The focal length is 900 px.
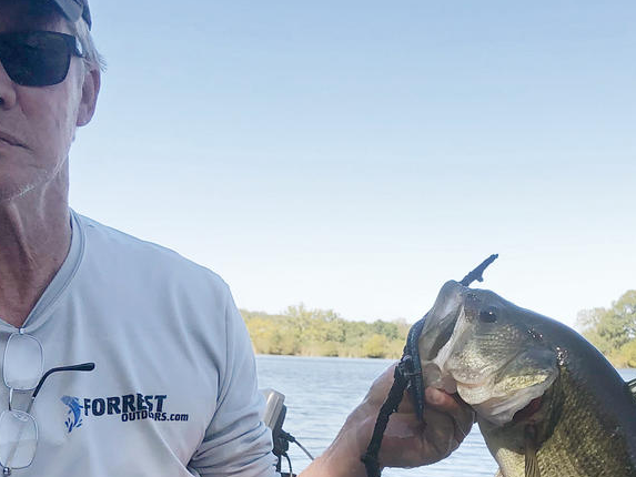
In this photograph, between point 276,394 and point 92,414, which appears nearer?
point 92,414

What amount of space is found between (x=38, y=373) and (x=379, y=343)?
236 inches

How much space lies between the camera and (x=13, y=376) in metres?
1.99

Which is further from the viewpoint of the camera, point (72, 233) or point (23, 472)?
point (72, 233)

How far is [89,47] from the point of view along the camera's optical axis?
2330mm

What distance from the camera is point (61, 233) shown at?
2.27 meters

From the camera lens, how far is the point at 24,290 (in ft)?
7.11

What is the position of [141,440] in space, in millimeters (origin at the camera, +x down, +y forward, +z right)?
(484, 2136, -421)

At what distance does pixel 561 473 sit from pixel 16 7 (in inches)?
62.3

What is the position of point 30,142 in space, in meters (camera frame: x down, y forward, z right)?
(-0.21, 2.07, -0.65)

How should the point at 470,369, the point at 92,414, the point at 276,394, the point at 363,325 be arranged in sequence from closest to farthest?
the point at 470,369 < the point at 92,414 < the point at 276,394 < the point at 363,325

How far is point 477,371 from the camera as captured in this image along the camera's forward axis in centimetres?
172

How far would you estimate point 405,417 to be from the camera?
1.80m

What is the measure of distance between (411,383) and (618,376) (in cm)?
45

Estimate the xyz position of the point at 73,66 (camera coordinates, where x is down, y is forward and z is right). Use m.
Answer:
(-0.41, 2.20, -0.58)

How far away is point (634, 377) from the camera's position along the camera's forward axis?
1952mm

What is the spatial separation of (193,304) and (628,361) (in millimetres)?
11274

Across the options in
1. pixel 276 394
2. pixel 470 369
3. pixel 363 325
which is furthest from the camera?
pixel 363 325

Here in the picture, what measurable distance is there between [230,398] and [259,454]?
6.9 inches

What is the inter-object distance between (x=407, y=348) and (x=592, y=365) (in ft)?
1.32

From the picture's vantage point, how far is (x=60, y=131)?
216 cm

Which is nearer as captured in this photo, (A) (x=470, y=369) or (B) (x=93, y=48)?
(A) (x=470, y=369)

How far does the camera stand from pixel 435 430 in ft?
5.86
